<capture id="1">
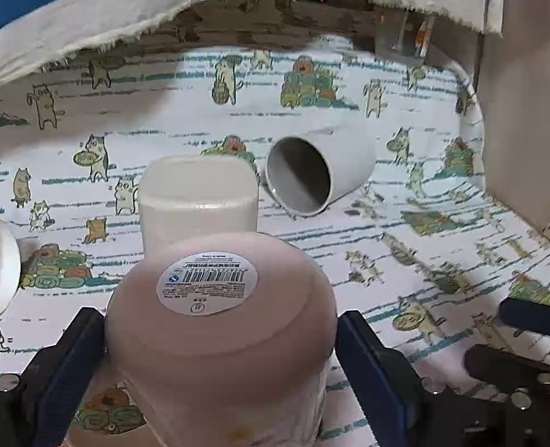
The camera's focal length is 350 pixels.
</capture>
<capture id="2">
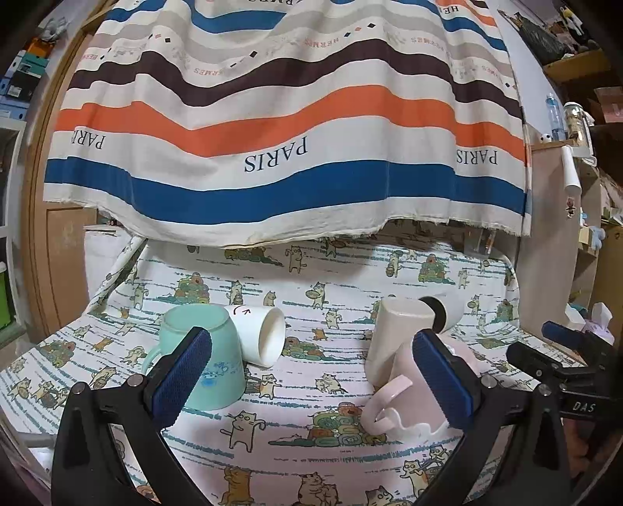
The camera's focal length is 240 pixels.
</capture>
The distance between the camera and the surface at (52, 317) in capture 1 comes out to 20.6 cm.
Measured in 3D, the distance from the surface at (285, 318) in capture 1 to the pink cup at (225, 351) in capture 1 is 1.9 cm.
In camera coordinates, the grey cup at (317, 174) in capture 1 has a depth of 40.0 cm.
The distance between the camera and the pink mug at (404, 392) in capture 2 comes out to 16.7 cm.
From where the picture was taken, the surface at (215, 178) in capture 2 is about 38.2 cm away.
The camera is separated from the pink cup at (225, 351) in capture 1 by 8.8 cm.
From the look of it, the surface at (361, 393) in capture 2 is 24.7 cm from the camera.
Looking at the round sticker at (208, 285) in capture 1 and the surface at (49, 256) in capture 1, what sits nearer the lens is the round sticker at (208, 285) in capture 1.
